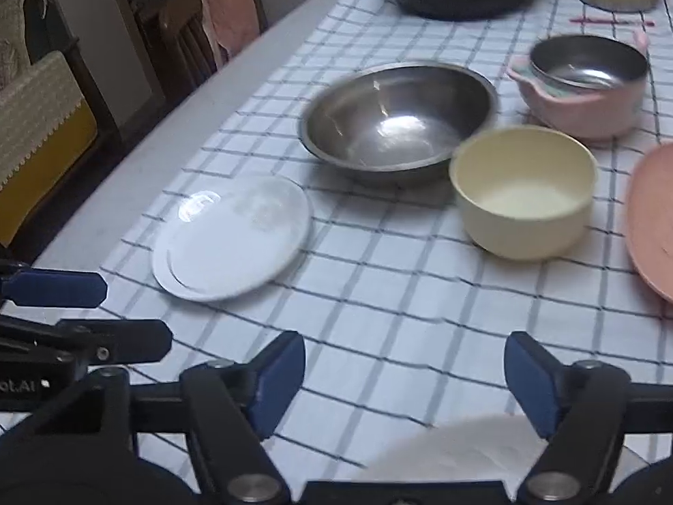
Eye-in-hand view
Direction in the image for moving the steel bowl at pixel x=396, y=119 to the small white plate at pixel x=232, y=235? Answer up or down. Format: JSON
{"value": "down"}
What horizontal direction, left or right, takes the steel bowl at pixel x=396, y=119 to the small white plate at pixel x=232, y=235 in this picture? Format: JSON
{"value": "left"}
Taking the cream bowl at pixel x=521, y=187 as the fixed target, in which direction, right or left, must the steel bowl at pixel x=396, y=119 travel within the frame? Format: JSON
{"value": "right"}
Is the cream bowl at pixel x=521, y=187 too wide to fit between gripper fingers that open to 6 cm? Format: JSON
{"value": true}
